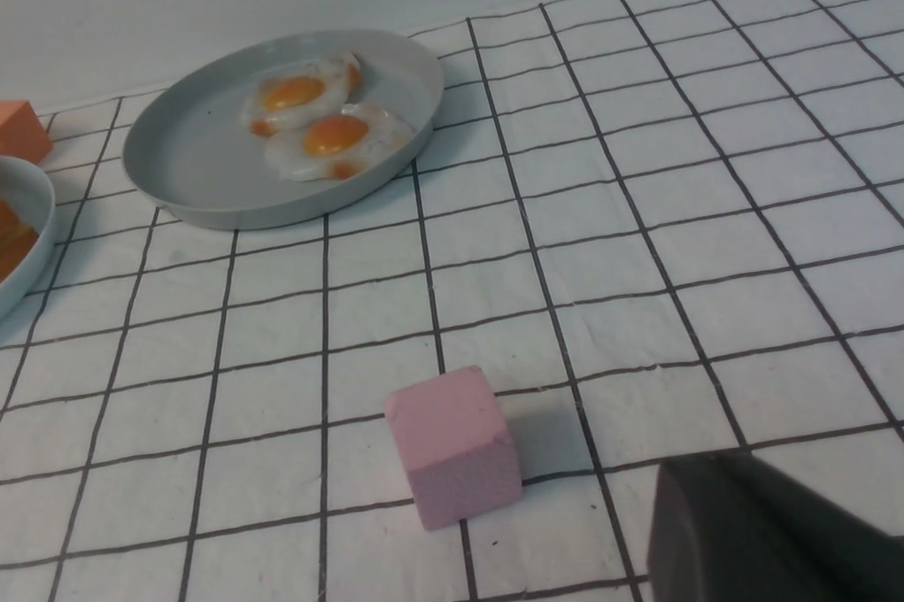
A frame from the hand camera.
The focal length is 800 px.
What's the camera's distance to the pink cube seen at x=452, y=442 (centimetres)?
Approximately 24.7 centimetres.
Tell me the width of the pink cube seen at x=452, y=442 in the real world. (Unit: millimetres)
I'd estimate 34 millimetres.
